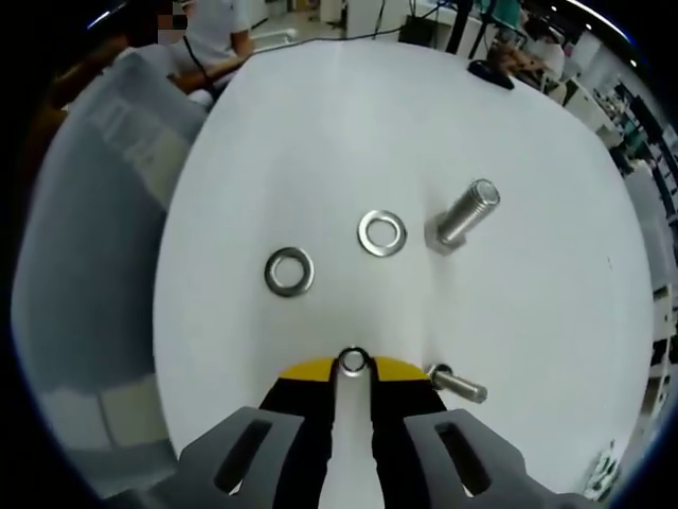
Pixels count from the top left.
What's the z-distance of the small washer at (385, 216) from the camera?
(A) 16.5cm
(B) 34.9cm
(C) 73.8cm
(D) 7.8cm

A

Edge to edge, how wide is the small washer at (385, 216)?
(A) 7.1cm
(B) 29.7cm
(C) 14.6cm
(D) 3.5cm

D

